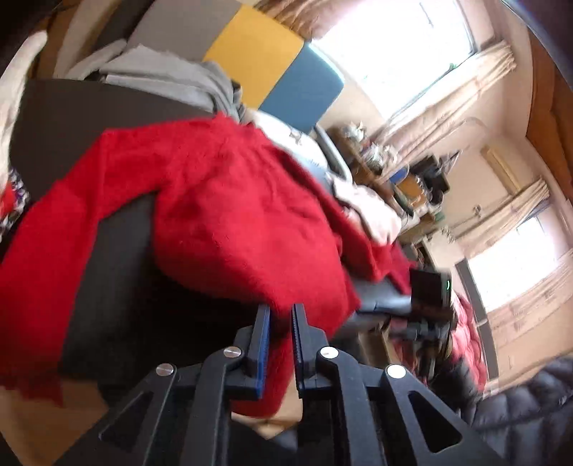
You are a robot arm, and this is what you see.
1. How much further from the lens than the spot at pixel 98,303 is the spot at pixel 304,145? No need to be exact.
79 cm.
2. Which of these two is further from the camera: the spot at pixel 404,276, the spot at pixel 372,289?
The spot at pixel 404,276.
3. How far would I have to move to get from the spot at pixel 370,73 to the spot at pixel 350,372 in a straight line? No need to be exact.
184 cm.
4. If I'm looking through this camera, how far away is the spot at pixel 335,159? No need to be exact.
103 cm.
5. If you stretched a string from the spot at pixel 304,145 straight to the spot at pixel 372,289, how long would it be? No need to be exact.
73 cm.
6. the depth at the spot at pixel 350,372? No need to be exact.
7 cm.
